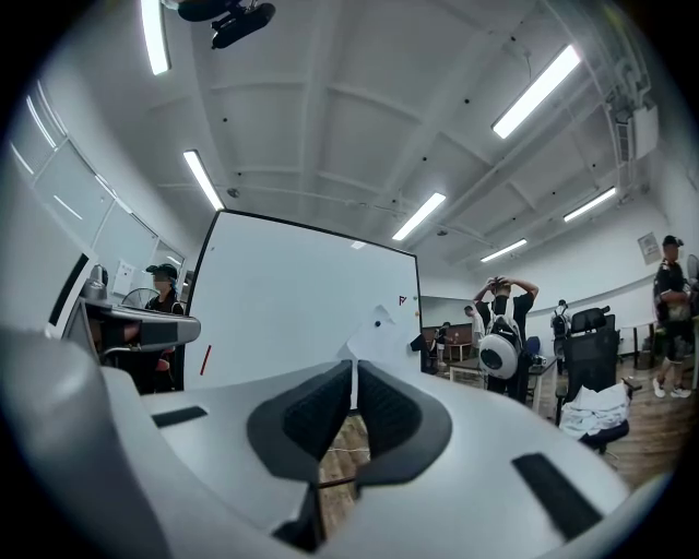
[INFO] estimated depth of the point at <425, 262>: 492 centimeters
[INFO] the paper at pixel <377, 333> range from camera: 84 centimeters
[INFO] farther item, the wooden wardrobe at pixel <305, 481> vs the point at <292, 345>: Not found
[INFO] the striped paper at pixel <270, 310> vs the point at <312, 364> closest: Not found
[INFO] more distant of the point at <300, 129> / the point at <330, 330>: The point at <300, 129>
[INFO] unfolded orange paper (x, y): Not found
